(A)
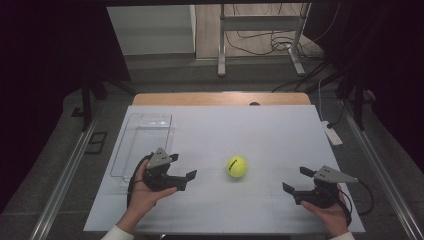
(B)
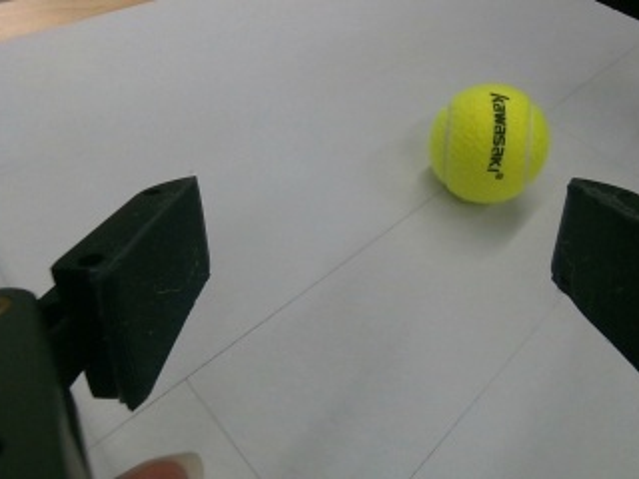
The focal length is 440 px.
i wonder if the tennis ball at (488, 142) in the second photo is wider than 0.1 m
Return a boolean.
false

